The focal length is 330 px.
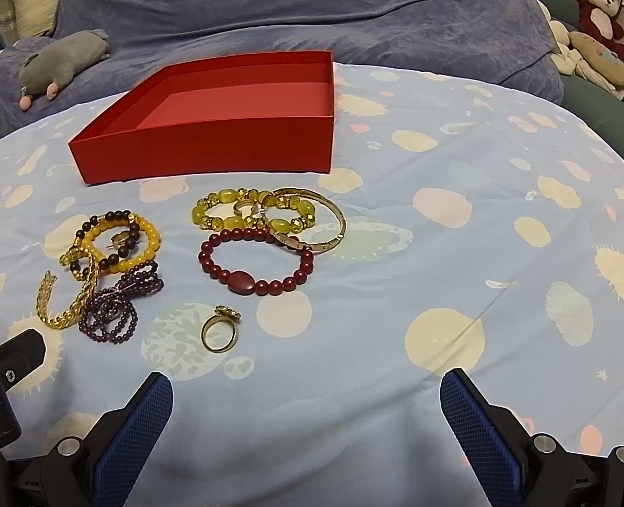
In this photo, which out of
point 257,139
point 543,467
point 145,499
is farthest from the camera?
point 257,139

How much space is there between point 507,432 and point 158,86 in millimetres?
511

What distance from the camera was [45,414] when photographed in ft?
0.409

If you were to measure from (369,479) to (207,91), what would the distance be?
1.579 ft

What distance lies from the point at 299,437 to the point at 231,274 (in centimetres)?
9.8

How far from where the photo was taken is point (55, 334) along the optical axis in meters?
0.161

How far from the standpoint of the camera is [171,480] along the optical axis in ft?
0.365

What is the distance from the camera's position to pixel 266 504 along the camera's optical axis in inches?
4.21

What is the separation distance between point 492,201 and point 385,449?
8.26 inches

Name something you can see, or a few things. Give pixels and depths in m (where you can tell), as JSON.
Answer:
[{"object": "empty red box", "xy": [208, 143], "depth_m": 0.247}, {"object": "purple bead strand", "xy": [112, 317]}, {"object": "dark red bead bracelet", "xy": [251, 285]}, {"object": "gold cuff", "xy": [68, 315], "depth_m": 0.167}, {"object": "grey plush toy", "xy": [63, 62], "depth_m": 0.773}, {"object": "gold bangle", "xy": [293, 225]}]

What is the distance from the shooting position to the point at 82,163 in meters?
0.251

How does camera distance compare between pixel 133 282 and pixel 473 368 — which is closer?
pixel 473 368

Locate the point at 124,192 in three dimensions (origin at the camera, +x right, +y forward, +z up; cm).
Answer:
(-16.4, 25.8, 5.7)

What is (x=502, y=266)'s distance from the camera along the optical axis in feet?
0.642

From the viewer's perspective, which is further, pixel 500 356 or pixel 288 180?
pixel 288 180

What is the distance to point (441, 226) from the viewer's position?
221mm

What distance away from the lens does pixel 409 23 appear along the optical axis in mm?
1001

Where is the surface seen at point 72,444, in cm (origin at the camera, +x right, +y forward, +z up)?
(-6.2, 5.9, -4.8)
